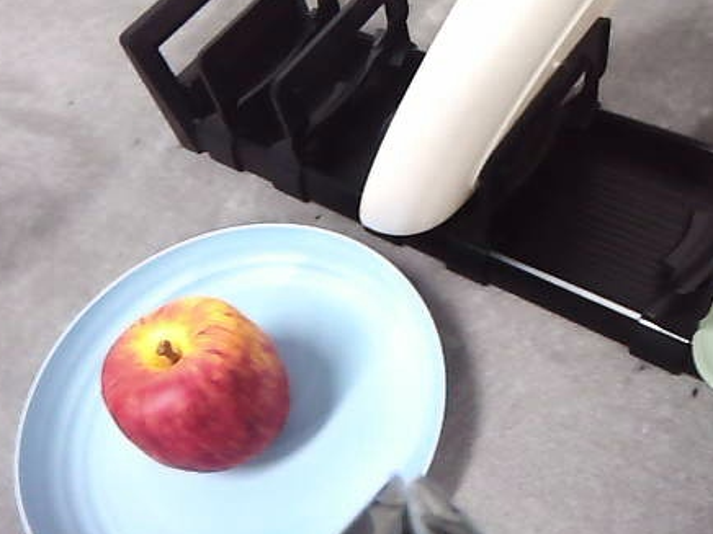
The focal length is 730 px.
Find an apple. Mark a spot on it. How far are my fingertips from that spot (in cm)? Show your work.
Where the fingertips would meet: pixel (406, 498), depth ≈ 13.4 cm
Apple: pixel (192, 379), depth ≈ 28.5 cm
Ahead = object depth - fingertip depth = 28.5 - 13.4 = 15.1 cm
Right of the fingertips ≈ -8.3 cm
Down from the fingertips ≈ -1.7 cm
Distance = √(ahead² + right² + down²) = √(15.1² + (-8.3)² + (-1.7)²) = 17.3 cm
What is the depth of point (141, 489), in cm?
34.0
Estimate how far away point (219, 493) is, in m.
0.333
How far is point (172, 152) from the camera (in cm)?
45.3
